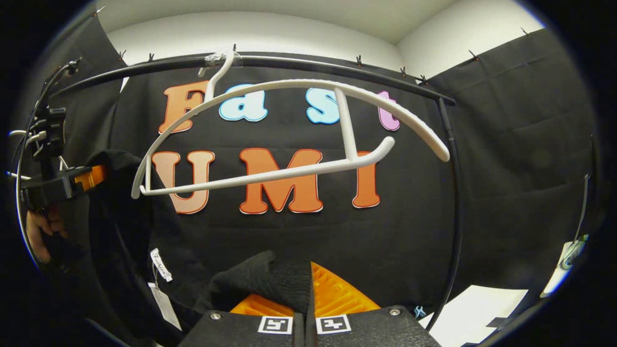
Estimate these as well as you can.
Operator: Judge whether pixel (423,279) lies more than 22 in away from the camera.
a. No
b. Yes
Robot: b.
Operator: Give the 3D distance separating pixel (353,243) and the black rail at (299,64).
a. 7 in
b. 4 in
c. 33 in
d. 16 in
Robot: c.
Operator: distance from camera to the black rail at (299,64)?
a. 10 in
b. 1 in
c. 5 in
d. 2 in
Robot: a.
